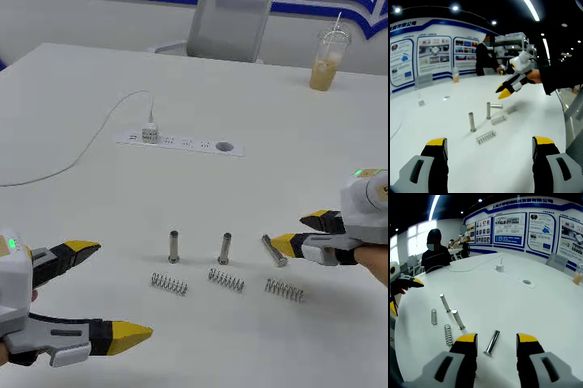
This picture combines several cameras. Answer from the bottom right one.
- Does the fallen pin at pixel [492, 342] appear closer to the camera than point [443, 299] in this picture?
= yes
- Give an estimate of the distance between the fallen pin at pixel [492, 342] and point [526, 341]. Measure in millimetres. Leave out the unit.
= 88
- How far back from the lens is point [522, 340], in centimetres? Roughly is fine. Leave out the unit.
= 8
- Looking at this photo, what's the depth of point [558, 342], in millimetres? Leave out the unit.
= 117
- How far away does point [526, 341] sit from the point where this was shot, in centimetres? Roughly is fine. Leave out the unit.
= 8
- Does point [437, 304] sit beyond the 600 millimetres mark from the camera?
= no
